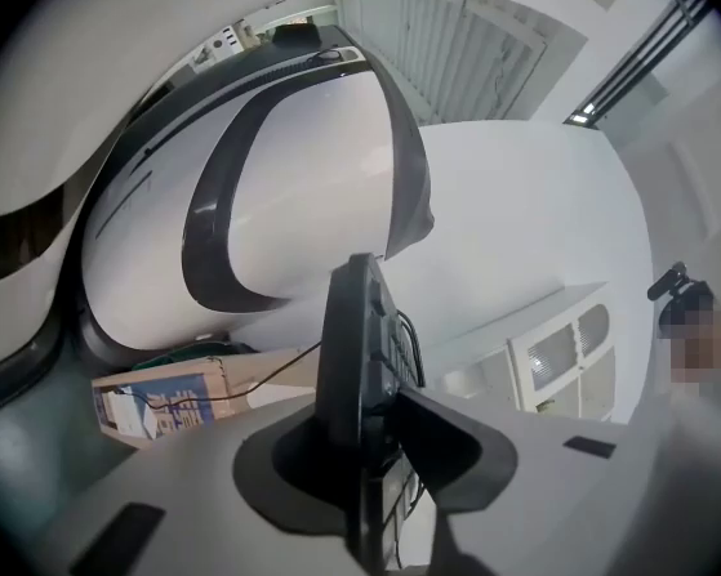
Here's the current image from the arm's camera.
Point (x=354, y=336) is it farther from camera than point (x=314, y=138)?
no
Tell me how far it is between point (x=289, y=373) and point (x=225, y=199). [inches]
11.5 inches
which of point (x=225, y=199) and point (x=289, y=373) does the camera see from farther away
point (x=289, y=373)
